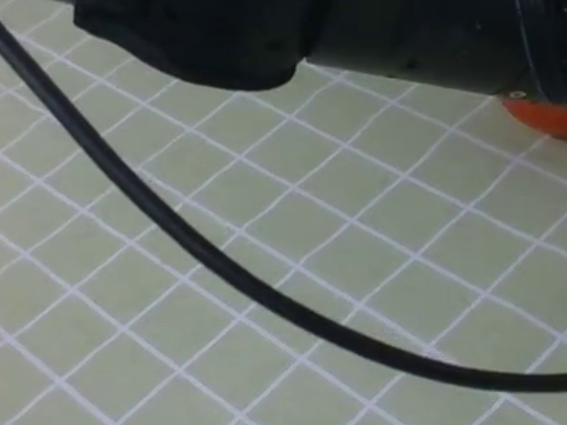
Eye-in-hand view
Operator: How far is pixel (242, 362) from where the picture was taken? I need it in m. Answer in JSON.
Robot: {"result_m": 0.608}
Operator: Give me the depth of pixel (311, 389). I need it in m. Answer in JSON.
Robot: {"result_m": 0.582}
Operator: checking depth order, pixel (407, 7) or pixel (322, 155) nearer the camera? Answer in JSON.
Robot: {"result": "pixel (407, 7)"}
Operator: Pixel (311, 389) is how far from pixel (189, 119)? I need it in m. Answer in JSON.
Robot: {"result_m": 0.244}
Operator: Checking: how far is pixel (21, 329) from my camera right now? I need it in m. Answer in JSON.
Robot: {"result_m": 0.677}
Operator: How long would a straight line from pixel (322, 155) to pixel (493, 109) be? I need it in m. Answer in JSON.
Robot: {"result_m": 0.099}
